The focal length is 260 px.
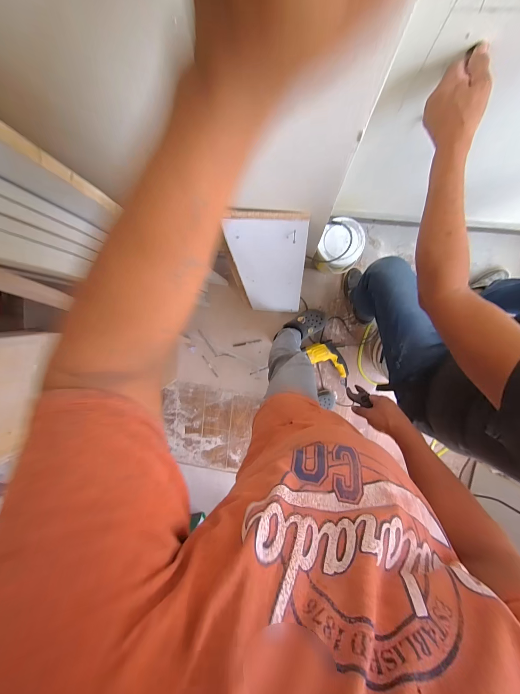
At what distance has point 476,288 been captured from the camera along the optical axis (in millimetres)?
1069

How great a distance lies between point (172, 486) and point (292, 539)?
108 mm

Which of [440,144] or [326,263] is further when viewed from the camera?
[326,263]

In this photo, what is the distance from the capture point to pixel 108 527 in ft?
0.508

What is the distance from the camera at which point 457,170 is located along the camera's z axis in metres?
0.419

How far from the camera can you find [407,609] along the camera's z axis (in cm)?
19.5

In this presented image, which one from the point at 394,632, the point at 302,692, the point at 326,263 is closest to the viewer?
the point at 302,692

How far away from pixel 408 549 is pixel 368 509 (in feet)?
0.155

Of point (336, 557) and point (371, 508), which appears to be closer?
point (336, 557)

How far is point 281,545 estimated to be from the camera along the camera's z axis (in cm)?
20.6

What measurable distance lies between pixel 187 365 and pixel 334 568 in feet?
3.934

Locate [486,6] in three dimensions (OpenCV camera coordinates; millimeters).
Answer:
(296, -444, 344)

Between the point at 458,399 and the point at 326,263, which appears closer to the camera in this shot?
the point at 458,399

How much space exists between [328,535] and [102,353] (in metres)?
0.251

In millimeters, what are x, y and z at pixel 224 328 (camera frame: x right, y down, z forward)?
(-174, -92, 1273)

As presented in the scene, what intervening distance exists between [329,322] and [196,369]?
69.2 cm

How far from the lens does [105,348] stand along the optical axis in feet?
0.631

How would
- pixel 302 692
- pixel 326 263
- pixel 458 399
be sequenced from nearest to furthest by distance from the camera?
1. pixel 302 692
2. pixel 458 399
3. pixel 326 263

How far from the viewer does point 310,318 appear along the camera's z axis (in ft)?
3.824

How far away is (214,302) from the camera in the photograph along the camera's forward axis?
125.6 cm

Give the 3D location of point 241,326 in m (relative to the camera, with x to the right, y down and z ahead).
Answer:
(-0.089, -0.096, 1.261)

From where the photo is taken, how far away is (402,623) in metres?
0.186

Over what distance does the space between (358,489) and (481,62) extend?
0.621m
